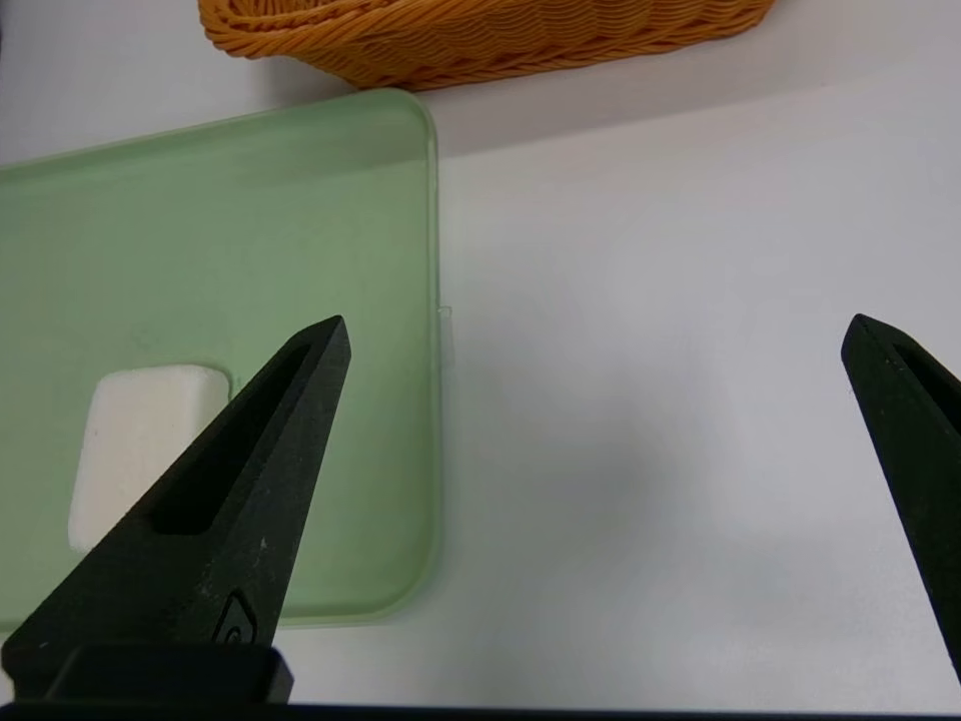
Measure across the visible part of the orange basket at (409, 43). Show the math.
Physical size ~ 22.6 cm
Edge pixels: (215, 45), (689, 45)
Apparent size = 689 - 215 = 474 px
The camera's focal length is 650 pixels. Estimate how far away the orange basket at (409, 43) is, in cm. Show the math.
Distance = focal length * physical size / apparent size = 650 * 22.6 / 474 = 31.0 cm
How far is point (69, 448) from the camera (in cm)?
33.3
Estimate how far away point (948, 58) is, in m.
0.306
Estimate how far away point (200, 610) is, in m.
0.065
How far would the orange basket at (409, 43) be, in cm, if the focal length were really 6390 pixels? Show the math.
Distance = focal length * physical size / apparent size = 6390 * 22.6 / 474 = 304.7 cm
